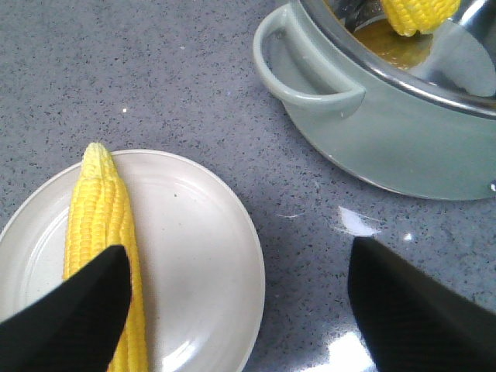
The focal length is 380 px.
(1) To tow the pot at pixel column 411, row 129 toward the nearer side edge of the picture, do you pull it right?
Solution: yes
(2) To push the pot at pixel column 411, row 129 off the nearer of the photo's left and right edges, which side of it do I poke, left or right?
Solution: left
